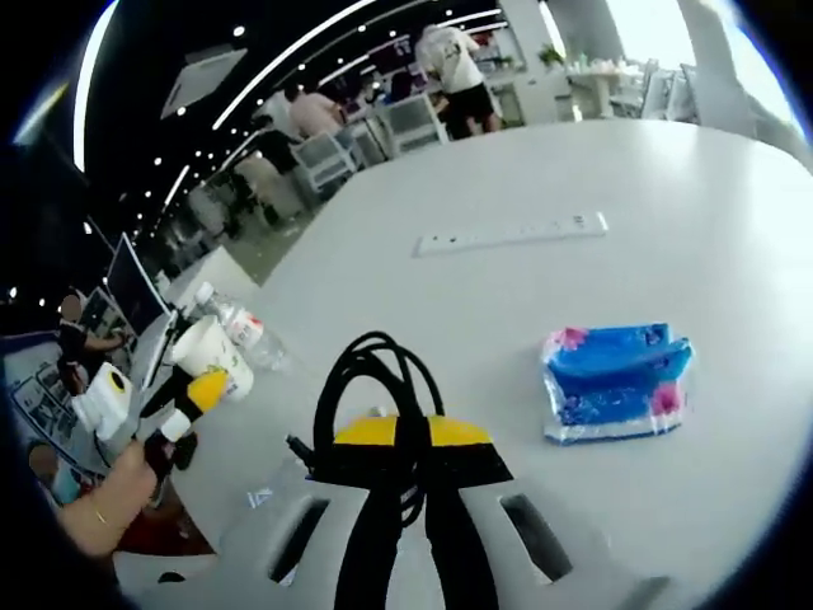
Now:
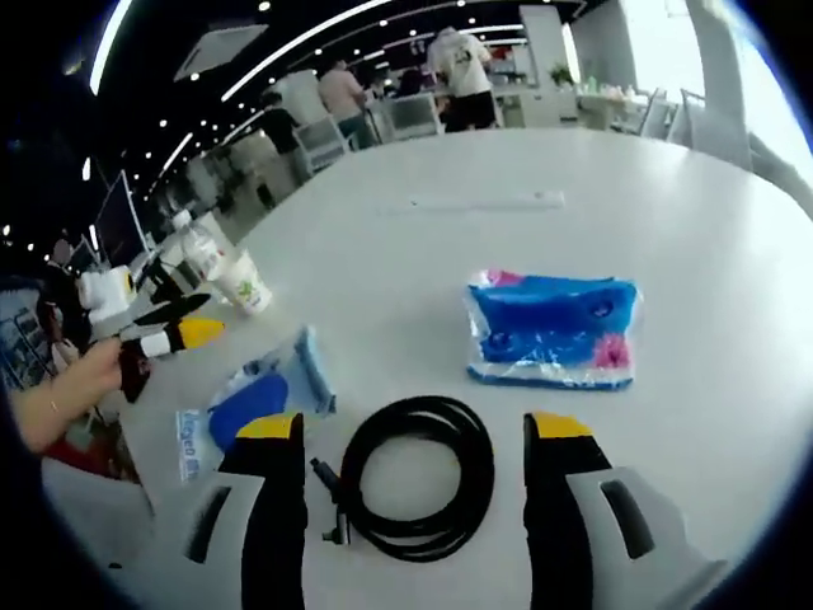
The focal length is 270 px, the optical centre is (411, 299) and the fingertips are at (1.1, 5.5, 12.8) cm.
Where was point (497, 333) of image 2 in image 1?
[570, 398]
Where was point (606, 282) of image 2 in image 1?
[660, 338]
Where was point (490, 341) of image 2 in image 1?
[566, 407]
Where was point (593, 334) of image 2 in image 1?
[651, 386]
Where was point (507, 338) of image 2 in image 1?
[579, 401]
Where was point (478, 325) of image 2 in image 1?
[556, 398]
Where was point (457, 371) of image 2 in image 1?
[534, 436]
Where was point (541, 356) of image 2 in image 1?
[608, 414]
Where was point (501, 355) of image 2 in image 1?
[576, 419]
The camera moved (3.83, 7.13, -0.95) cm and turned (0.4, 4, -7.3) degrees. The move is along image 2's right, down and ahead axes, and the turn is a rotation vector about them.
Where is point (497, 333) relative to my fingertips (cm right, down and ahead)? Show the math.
Match in image 1: (570, 398)
Lens distortion: too large to triangulate
Depth ≈ 20.1 cm
Right of the camera ≈ 6.6 cm
Down from the camera ≈ 2.6 cm
From the fingertips = (right, down, depth) - fingertips = (6.6, 2.6, 20.1) - (1.1, 5.5, 12.8) = (5.5, -2.9, 7.3) cm
Between the fingers? no
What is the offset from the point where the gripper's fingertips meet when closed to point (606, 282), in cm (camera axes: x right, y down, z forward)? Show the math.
Match in image 1: (660, 338)
Lens distortion: too large to triangulate
Depth ≈ 15.7 cm
Right of the camera ≈ 14.0 cm
Down from the camera ≈ -1.2 cm
From the fingertips = (right, down, depth) - fingertips = (14.0, -1.2, 15.7) - (1.1, 5.5, 12.8) = (12.9, -6.7, 2.9) cm
Between the fingers? no
